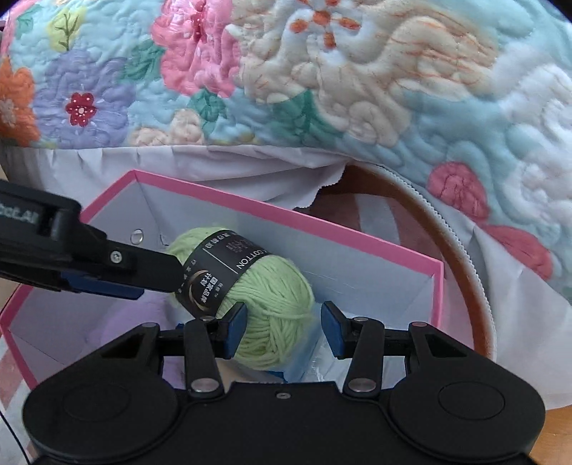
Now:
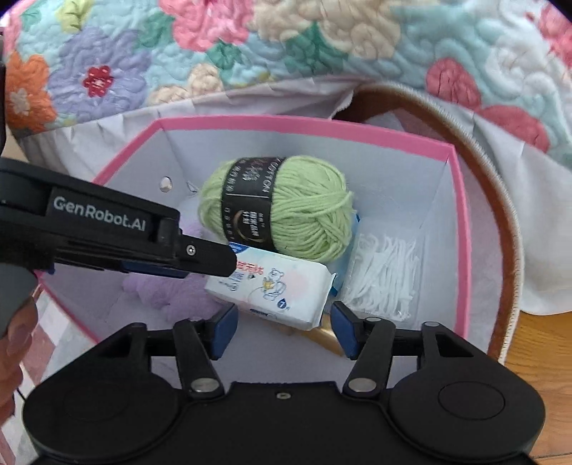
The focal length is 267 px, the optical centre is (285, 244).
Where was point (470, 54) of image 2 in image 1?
[489, 165]
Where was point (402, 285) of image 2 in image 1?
hidden
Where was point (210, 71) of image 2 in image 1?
[193, 120]
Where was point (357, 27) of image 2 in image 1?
[358, 104]
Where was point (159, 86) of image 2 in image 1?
[141, 126]
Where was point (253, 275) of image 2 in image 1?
hidden
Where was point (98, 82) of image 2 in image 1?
[81, 111]
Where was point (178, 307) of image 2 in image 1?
hidden
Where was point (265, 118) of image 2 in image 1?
[239, 198]
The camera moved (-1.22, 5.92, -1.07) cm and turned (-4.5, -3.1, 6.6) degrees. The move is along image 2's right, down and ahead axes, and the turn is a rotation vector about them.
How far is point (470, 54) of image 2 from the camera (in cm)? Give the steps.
In image 1: (489, 165)
Lens distortion: too large to triangulate
Depth by eye ≈ 10.4 cm
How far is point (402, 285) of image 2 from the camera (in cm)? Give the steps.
In image 1: hidden, so can't triangulate
Depth by eye ≈ 19.7 cm
